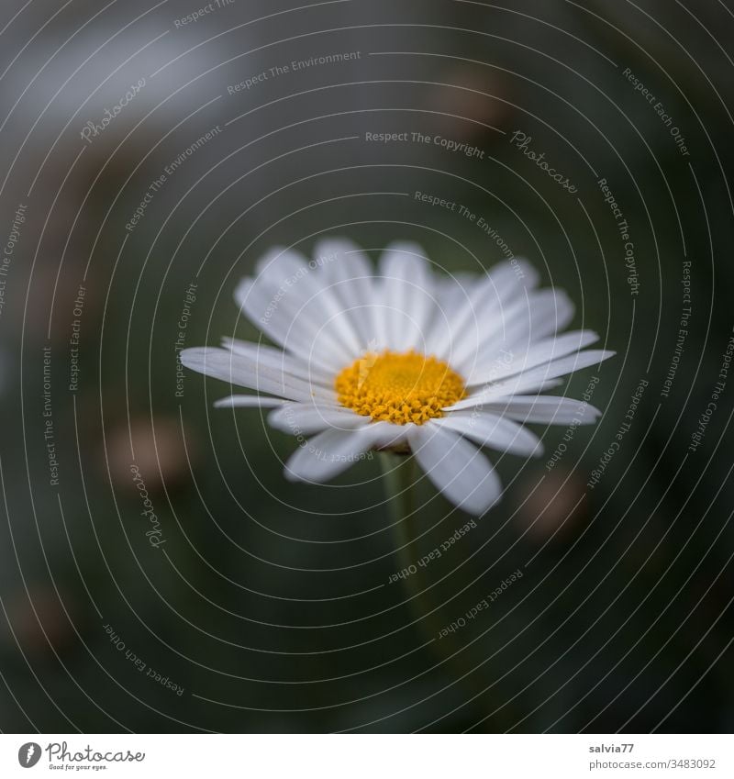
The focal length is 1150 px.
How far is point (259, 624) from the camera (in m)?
0.112
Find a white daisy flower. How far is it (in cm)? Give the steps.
Position in the image: (401, 361)
Opposite edges: (184, 350), (610, 354)
Size in the image = √((610 − 184)² + (354 − 350)²) = 426 px
Physical size ≈ 4.0 cm
Depth = focal length × physical size / size in the image = 1150 × 4.0 / 426 = 10.8 cm
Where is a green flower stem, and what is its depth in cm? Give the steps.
Position in the image: (417, 581)
Opposite edges: (383, 452), (481, 706)
Size in the image = √((481 − 383)² + (706 − 452)²) = 272 px
Physical size ≈ 2.6 cm
Depth = focal length × physical size / size in the image = 1150 × 2.6 / 272 = 11.0 cm
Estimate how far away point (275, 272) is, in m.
0.112
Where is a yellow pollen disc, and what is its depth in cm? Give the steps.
Position in the image: (398, 387)
Opposite edges: (334, 385), (463, 388)
Size in the image = √((463 − 334)² + (388 − 385)²) = 129 px
Physical size ≈ 1.2 cm
Depth = focal length × physical size / size in the image = 1150 × 1.2 / 129 = 10.7 cm
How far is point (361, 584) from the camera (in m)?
0.111
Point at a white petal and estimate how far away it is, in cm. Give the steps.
Position in the image: (532, 378)
Opposite edges: (451, 407), (615, 352)
Size in the image = √((615 − 451)² + (407 − 352)²) = 173 px
Physical size ≈ 1.5 cm
Depth = focal length × physical size / size in the image = 1150 × 1.5 / 173 = 10.0 cm
